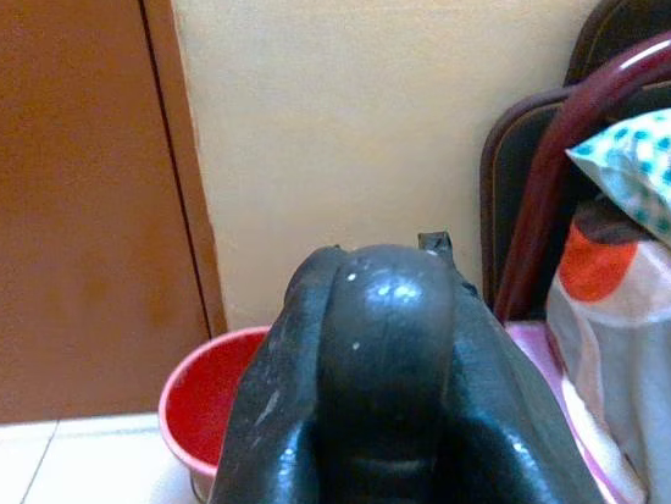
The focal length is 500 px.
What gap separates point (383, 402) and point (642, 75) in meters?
0.636

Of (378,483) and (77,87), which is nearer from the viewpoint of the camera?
(378,483)

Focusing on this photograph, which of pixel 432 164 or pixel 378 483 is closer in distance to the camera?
pixel 378 483

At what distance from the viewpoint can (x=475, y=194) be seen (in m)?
0.769

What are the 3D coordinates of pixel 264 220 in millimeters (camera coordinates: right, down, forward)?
(-111, -51, 781)

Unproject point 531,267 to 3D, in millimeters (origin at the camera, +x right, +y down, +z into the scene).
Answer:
(275, 21, 692)

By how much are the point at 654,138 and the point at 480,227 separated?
32.0 centimetres

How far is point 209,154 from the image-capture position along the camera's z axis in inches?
28.09

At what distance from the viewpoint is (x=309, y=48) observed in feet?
2.088

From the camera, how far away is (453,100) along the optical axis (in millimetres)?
687

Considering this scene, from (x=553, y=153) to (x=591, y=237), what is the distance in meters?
0.112

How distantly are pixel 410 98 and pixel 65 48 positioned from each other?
1.479 feet

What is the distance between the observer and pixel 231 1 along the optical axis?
0.601 metres

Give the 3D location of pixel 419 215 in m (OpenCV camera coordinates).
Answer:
(0.134, -0.059, 0.785)

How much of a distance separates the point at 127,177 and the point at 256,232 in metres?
0.208

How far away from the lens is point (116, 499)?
86.7 cm

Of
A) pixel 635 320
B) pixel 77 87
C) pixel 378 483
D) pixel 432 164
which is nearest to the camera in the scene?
pixel 378 483

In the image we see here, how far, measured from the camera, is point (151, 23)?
60.3 centimetres

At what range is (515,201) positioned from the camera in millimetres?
709

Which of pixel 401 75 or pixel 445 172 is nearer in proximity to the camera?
pixel 401 75

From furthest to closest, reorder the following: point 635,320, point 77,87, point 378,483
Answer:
point 77,87
point 635,320
point 378,483

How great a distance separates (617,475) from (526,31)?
541 millimetres

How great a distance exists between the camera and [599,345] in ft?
1.862
